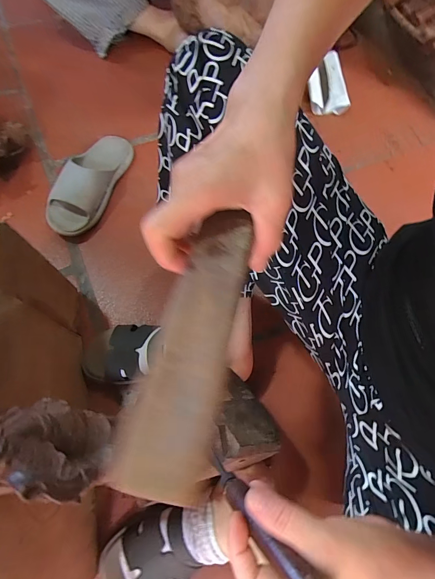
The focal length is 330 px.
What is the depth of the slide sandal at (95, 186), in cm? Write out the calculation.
Endpoints: (113, 135), (58, 234)
Real size ≈ 22.1 cm
Size in the image = √((113 − 58)² + (234 − 135)²) = 113 px
Distance = focal length × real size ÷ size in the image = 330 × 22.1 ÷ 113 = 64.5 cm
